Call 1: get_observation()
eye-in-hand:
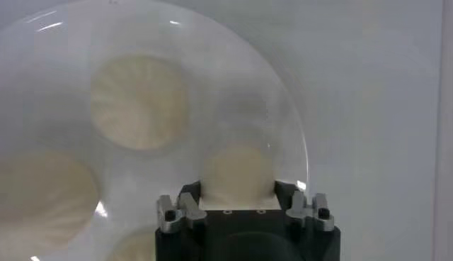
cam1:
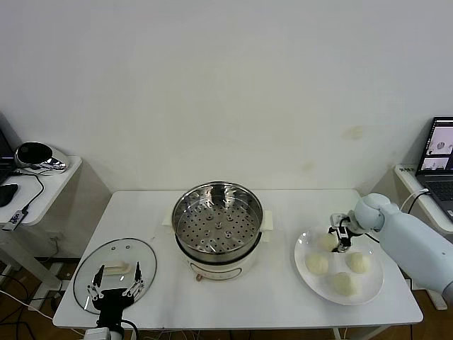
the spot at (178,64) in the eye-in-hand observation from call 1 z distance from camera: 21.4 cm
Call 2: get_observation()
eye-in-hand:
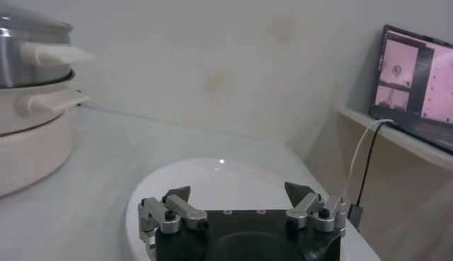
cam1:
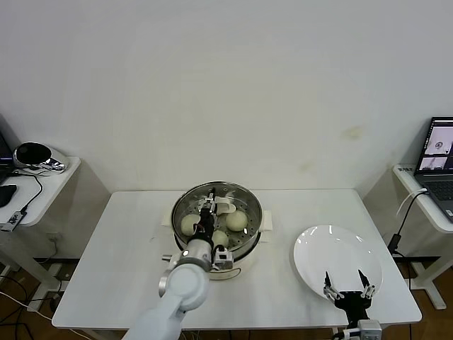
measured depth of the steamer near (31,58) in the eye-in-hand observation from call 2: 26.6 cm
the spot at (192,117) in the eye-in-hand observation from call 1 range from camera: 22.4 cm
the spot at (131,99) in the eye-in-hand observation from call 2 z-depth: 65.4 cm
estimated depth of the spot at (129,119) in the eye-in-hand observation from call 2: 63.6 cm
